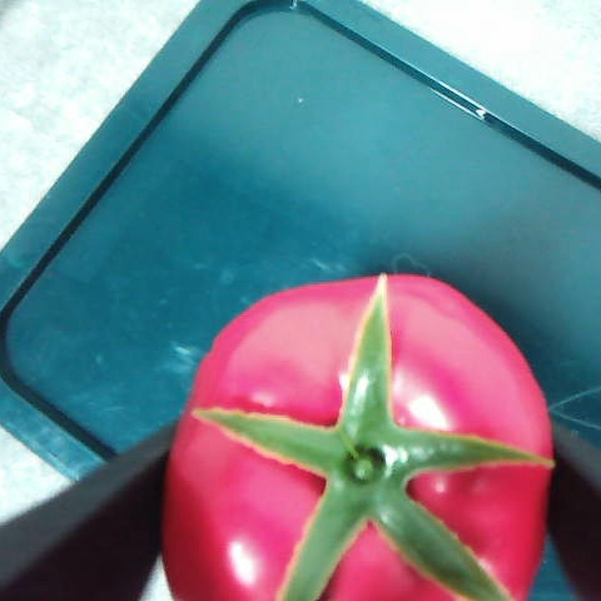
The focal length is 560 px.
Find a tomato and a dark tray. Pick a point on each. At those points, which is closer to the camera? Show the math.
Tomato: at (362, 457), depth: about 9.0 cm
Dark tray: at (297, 143), depth: about 17.0 cm
Depths: 9.0 < 17.0
Closer: tomato
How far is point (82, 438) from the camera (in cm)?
15.5
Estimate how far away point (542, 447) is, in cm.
9.9
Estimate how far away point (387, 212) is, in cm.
16.5
